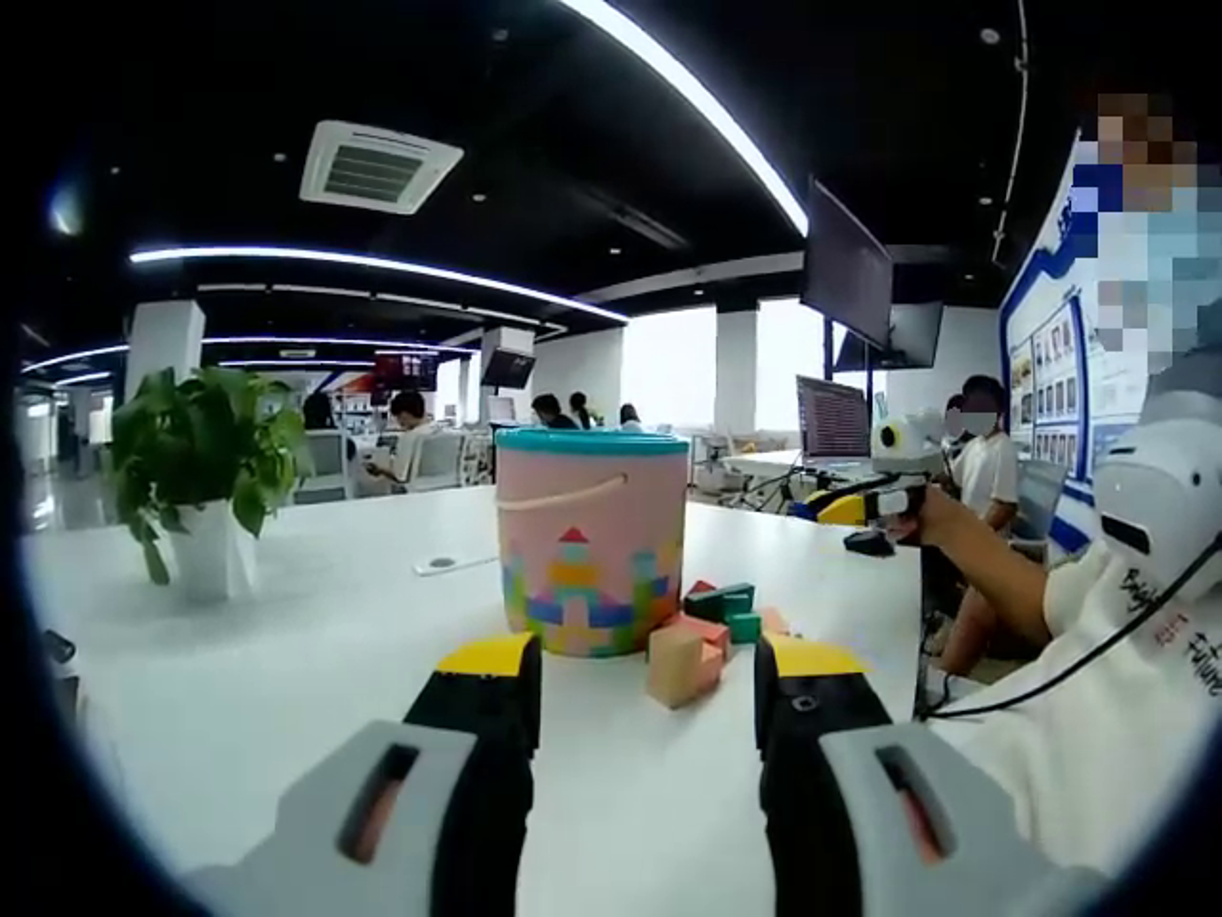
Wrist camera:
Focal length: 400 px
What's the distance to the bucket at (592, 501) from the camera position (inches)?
12.8 in
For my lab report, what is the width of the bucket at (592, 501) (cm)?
17.2 cm
